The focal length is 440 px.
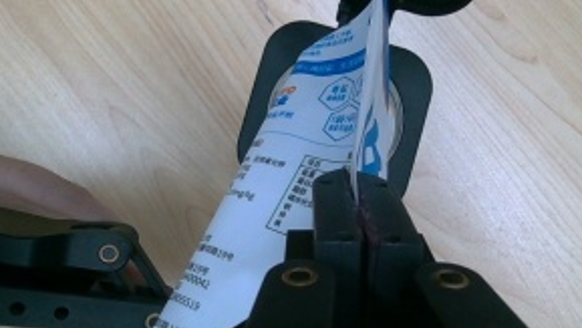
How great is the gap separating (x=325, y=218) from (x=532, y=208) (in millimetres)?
223

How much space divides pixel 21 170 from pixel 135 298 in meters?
0.068

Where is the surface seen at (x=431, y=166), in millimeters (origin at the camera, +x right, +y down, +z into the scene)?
(86, 1, 262)

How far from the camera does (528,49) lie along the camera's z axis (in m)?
0.268

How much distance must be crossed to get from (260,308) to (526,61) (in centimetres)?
26.6

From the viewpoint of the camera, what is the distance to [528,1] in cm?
27.0

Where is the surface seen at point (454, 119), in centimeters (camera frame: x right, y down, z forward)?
(10.0, -2.7, 26.4)

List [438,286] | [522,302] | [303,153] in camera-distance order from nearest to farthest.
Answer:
[438,286]
[303,153]
[522,302]

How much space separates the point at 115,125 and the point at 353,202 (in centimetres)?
20.8

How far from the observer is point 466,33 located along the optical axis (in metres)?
0.269

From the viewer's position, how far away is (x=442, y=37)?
0.881 ft

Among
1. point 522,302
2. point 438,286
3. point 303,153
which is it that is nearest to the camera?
point 438,286

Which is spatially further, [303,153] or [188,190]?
[188,190]

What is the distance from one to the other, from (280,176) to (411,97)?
0.086m

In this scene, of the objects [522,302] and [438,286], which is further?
[522,302]

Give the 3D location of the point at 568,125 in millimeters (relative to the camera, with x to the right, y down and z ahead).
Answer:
(172, -24, 263)

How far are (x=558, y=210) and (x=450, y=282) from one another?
0.767ft

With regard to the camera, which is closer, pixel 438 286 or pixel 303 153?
pixel 438 286

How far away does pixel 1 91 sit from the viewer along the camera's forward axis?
267 mm

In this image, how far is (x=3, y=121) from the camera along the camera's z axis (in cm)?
26.5

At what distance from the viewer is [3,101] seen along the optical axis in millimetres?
266

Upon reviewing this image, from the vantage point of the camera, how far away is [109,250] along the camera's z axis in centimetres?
11.4

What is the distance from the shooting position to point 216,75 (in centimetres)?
26.7
